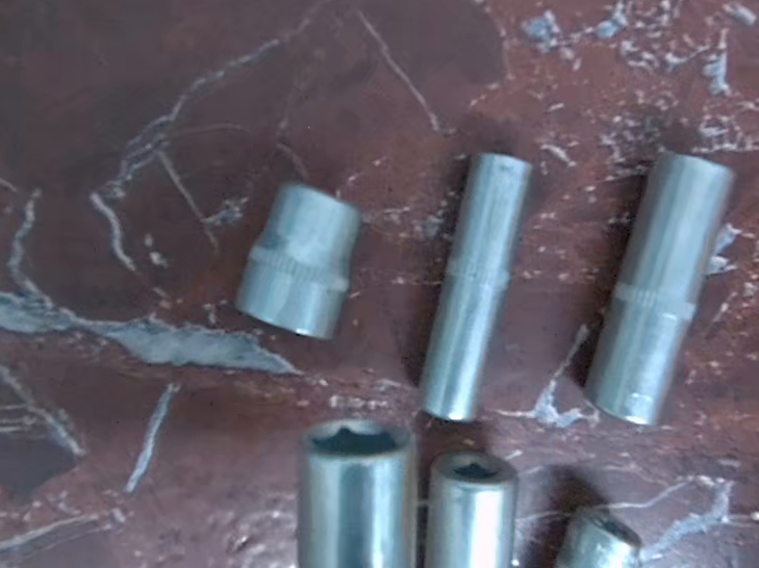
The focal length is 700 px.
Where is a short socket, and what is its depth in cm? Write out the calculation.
Location: (293, 283)
Edge pixels: (280, 328), (324, 194)
Size in pixels = sqrt((324 - 280)^2 + (328 - 194)^2) = 141 px
True size: about 2.2 cm
Depth = focal length * true size / size in pixels = 700 * 2.2 / 141 = 10.9 cm
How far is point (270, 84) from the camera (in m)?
0.131
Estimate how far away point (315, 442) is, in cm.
8.8
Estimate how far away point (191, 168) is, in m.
0.131
